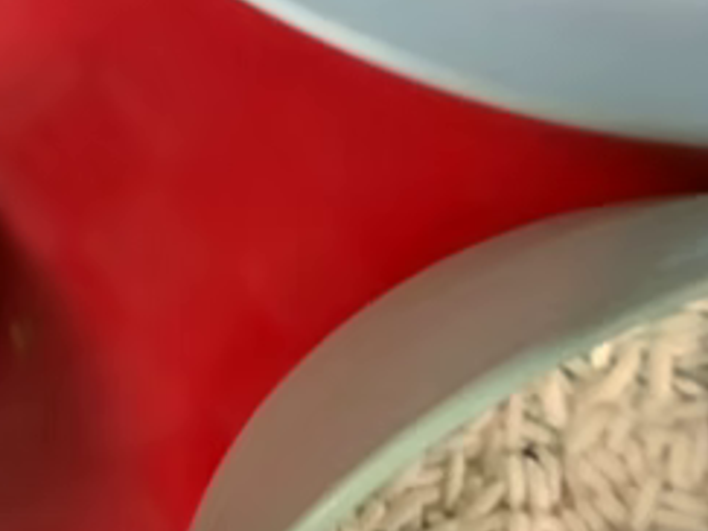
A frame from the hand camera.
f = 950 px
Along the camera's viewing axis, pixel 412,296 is 98 millimetres out.
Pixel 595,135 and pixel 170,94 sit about 43 millimetres from each other.
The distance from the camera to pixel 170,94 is 97 millimetres.
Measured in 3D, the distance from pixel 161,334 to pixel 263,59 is 31 millimetres.
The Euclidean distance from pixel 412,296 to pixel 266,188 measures 19 millimetres.
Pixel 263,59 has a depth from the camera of 97 millimetres.
